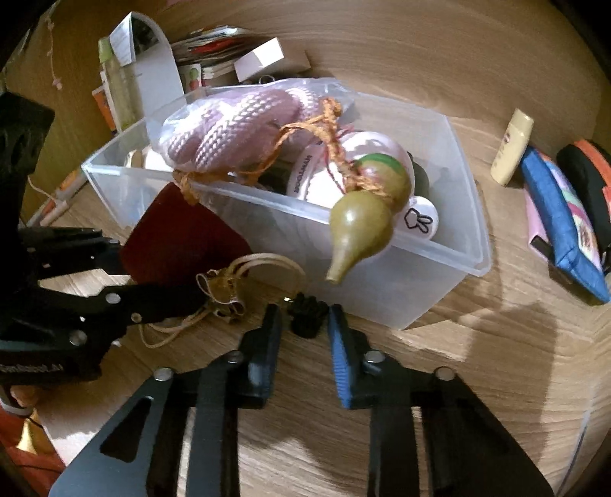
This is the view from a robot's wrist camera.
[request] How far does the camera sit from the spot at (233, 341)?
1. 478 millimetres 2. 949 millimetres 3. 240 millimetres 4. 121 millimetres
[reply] 4.
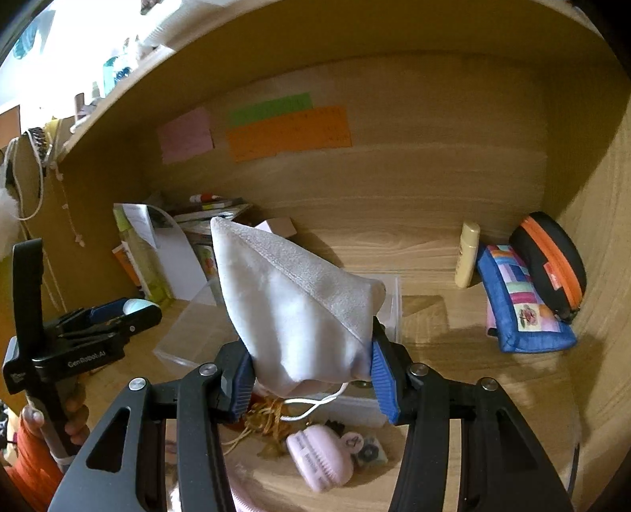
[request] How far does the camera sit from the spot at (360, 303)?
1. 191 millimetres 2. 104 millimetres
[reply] 2.
